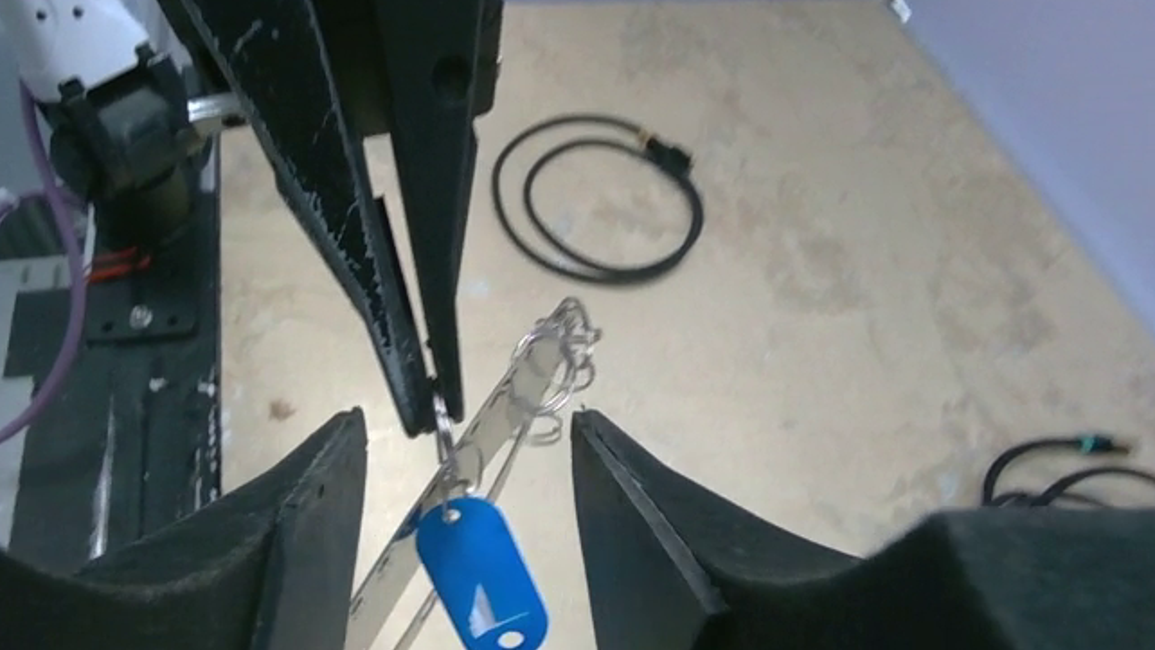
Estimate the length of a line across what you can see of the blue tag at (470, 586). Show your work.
True size ≈ 2.1 cm
Edge pixels: (439, 601), (523, 562)
Size in pixels = √((523 − 439)² + (601 − 562)²) = 93 px
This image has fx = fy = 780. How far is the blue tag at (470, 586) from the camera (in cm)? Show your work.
Distance from the camera = focal length × true size ÷ size in pixels = 780 × 2.1 ÷ 93 = 17.6 cm
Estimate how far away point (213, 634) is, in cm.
5.3
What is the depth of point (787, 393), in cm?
54.6
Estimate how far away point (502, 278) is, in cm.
58.1
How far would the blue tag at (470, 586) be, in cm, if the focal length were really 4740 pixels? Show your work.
Distance from the camera = focal length × true size ÷ size in pixels = 4740 × 2.1 ÷ 93 = 107.0 cm
